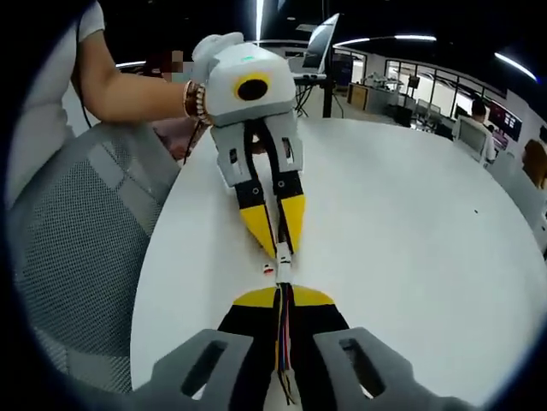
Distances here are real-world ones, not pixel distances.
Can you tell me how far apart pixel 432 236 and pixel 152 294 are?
1.163 feet

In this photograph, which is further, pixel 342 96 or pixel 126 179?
pixel 342 96

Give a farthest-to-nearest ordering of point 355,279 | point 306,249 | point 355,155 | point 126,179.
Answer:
point 355,155
point 126,179
point 306,249
point 355,279

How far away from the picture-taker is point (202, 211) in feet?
0.75

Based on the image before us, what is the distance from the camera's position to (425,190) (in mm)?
263

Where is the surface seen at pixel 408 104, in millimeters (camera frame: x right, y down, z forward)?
(3479, -2831, 3382)

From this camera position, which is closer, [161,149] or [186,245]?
[186,245]

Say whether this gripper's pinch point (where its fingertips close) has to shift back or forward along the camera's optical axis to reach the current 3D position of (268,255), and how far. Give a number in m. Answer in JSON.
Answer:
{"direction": "forward", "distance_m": 0.053}

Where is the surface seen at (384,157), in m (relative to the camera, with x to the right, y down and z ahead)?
(0.233, -0.113, 0.347)

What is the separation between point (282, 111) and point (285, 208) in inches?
3.56

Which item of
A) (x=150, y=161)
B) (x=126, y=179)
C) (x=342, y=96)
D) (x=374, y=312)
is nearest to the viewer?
(x=374, y=312)

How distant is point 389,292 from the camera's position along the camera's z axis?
14.2 centimetres

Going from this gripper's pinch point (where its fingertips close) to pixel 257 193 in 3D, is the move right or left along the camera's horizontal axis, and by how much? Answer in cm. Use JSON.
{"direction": "left", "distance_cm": 3.0}

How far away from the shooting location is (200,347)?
46 mm

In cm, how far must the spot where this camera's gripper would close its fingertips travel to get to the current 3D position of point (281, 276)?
1.3

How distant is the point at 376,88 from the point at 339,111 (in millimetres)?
1477

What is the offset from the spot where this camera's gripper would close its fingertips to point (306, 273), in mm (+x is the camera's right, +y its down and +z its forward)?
(14, 7, 37)

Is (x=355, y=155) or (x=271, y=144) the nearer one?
(x=271, y=144)

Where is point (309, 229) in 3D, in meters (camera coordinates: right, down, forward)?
(0.034, 0.025, 0.205)

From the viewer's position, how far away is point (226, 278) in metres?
0.16

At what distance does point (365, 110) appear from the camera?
3779mm

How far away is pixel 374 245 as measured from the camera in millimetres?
184

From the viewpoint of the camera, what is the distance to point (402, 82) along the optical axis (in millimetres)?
3346

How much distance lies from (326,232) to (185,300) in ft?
0.55

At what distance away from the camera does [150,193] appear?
259mm

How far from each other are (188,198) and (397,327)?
1.016ft

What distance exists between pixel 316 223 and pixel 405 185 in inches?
8.08
